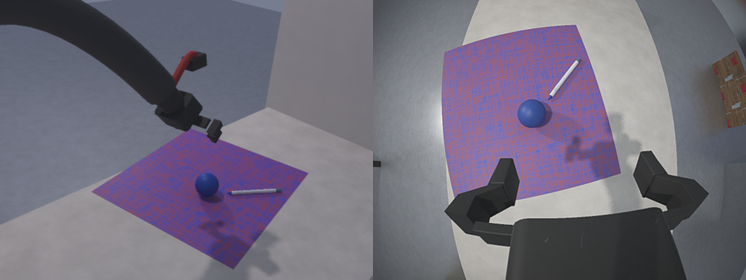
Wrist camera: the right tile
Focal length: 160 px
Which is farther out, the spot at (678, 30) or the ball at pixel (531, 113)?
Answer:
spot at (678, 30)
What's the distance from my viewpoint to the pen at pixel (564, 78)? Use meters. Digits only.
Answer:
0.352
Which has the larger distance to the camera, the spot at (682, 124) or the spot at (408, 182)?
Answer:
spot at (682, 124)
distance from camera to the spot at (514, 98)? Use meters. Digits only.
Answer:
0.344
